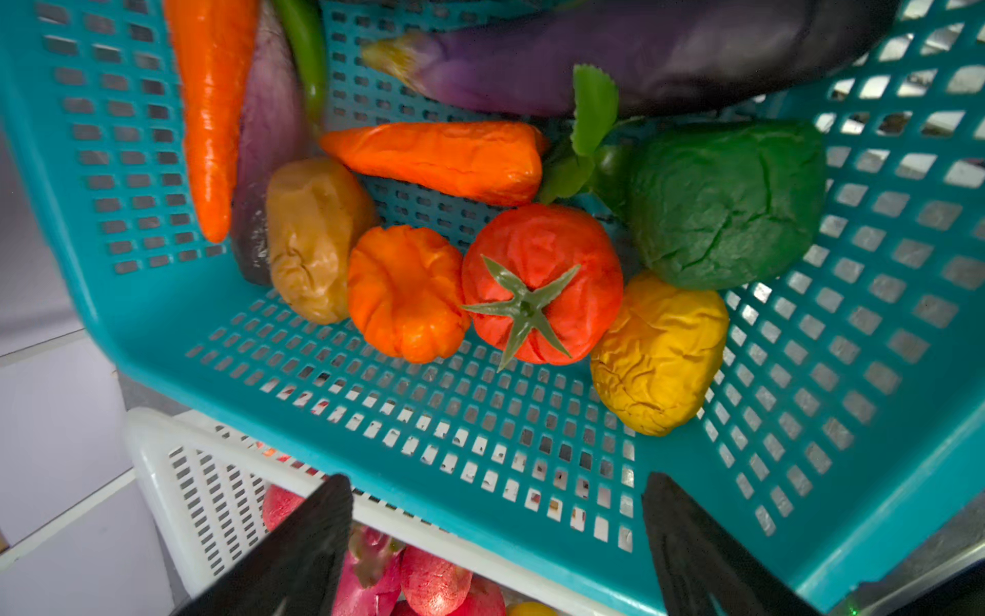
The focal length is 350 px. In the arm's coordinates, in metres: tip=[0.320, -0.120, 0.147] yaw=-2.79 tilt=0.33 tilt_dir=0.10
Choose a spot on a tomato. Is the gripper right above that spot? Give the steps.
Tomato: at (537, 288)
Where the gripper would land: (541, 356)
Error right in the image: about -0.003 m
Error up in the image: about 0.030 m
Image right, in the arm's axes = (cos(yaw), sin(yaw)) = (cos(-2.79), sin(-2.79)) = (-0.939, -0.344)
Image up, in the arm's axes = (-sin(yaw), cos(yaw)) = (0.344, -0.939)
Move = error right * image right + error up * image up = -0.003 * (-0.939, -0.344) + 0.030 * (0.344, -0.939) = (0.013, -0.027) m
Goal = tip + move = (0.320, -0.120) + (0.013, -0.027) = (0.333, -0.147) m
Length of the move = sqrt(0.013^2 + (-0.027)^2) = 0.030 m
Lined up (within 0.02 m)? 0.030 >= 0.02, so no
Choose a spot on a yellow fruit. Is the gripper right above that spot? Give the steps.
Yellow fruit: at (661, 352)
Where the gripper would land: (541, 356)
Error right in the image: about 0.050 m
Error up in the image: about 0.007 m
Image right, in the arm's axes = (cos(yaw), sin(yaw)) = (cos(-2.79), sin(-2.79)) = (-0.939, -0.344)
Image up, in the arm's axes = (-sin(yaw), cos(yaw)) = (0.344, -0.939)
Move = error right * image right + error up * image up = 0.050 * (-0.939, -0.344) + 0.007 * (0.344, -0.939) = (-0.045, -0.024) m
Goal = tip + move = (0.320, -0.120) + (-0.045, -0.024) = (0.275, -0.144) m
Length of the move = sqrt((-0.045)^2 + (-0.024)^2) = 0.051 m
Lined up (within 0.02 m)? 0.051 >= 0.02, so no
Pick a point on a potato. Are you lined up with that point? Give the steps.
Potato: at (314, 240)
Where the gripper would land: (541, 356)
Error right in the image: about -0.123 m
Error up in the image: about 0.039 m
Image right, in the arm's axes = (cos(yaw), sin(yaw)) = (cos(-2.79), sin(-2.79)) = (-0.939, -0.344)
Image up, in the arm's axes = (-sin(yaw), cos(yaw)) = (0.344, -0.939)
Move = error right * image right + error up * image up = -0.123 * (-0.939, -0.344) + 0.039 * (0.344, -0.939) = (0.129, 0.006) m
Goal = tip + move = (0.320, -0.120) + (0.129, 0.006) = (0.449, -0.114) m
Length of the move = sqrt(0.129^2 + 0.006^2) = 0.129 m
Lined up (within 0.02 m)? 0.129 >= 0.02, so no
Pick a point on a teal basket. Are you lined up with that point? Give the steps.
Teal basket: at (373, 406)
Where the gripper would land: (541, 356)
Error right in the image: about -0.085 m
Error up in the image: about -0.038 m
Image right, in the arm's axes = (cos(yaw), sin(yaw)) = (cos(-2.79), sin(-2.79)) = (-0.939, -0.344)
Image up, in the arm's axes = (-sin(yaw), cos(yaw)) = (0.344, -0.939)
Move = error right * image right + error up * image up = -0.085 * (-0.939, -0.344) + (-0.038) * (0.344, -0.939) = (0.067, 0.065) m
Goal = tip + move = (0.320, -0.120) + (0.067, 0.065) = (0.387, -0.055) m
Length of the move = sqrt(0.067^2 + 0.065^2) = 0.093 m
Lined up (within 0.02 m)? 0.093 >= 0.02, so no
